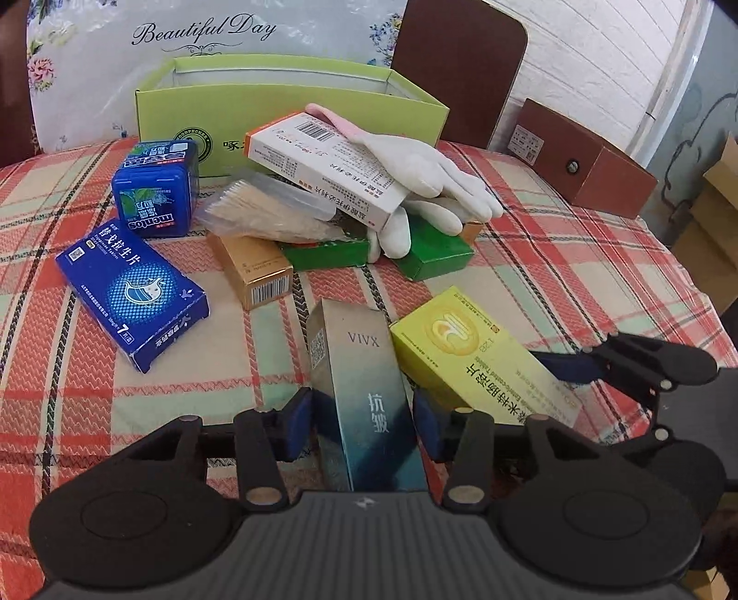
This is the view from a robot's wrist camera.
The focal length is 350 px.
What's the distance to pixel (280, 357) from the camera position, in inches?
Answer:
Maybe 6.9 inches.
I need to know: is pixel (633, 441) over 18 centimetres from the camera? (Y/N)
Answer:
N
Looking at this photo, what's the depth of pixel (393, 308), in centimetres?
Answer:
It's about 21.8 centimetres away.
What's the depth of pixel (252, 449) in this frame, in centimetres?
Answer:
Close to 7.8 centimetres.
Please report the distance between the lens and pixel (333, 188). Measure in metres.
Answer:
The depth is 0.201 metres.
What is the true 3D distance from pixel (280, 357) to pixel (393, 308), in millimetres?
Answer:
The distance is about 80 millimetres.
